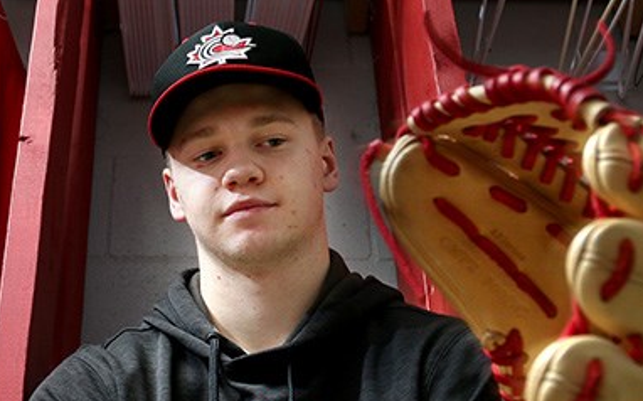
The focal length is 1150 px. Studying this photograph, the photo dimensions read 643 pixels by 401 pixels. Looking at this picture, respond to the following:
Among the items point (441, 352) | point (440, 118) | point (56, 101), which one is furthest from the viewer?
point (56, 101)

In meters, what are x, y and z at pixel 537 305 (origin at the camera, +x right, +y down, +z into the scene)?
(0.18, 0.09, 1.00)

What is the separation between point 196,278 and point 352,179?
592mm

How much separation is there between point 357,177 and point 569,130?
96 cm

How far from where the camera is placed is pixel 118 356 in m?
1.20

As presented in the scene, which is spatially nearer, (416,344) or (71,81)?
(416,344)

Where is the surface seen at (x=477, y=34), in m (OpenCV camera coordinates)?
(0.27, -0.29, 2.03)

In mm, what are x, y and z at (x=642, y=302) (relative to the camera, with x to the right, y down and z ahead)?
(188, 60, 695)

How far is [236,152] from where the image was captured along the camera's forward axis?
126 cm

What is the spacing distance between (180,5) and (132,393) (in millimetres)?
822

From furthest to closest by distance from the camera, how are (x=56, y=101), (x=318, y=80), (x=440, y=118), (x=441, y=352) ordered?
1. (x=318, y=80)
2. (x=56, y=101)
3. (x=441, y=352)
4. (x=440, y=118)

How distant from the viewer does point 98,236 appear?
5.75ft

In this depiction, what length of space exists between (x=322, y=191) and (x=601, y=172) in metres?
0.60

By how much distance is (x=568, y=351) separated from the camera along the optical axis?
0.67 metres

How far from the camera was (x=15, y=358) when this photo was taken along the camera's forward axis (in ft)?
3.98

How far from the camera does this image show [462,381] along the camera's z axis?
1128mm

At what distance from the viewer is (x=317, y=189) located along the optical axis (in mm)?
1270

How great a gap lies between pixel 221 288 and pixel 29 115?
36 cm

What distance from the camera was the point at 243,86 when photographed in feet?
4.32

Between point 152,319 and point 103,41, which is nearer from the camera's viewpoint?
point 152,319

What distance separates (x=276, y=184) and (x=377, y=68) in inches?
29.1

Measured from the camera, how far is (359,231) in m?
1.80

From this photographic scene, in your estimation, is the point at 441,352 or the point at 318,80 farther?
the point at 318,80
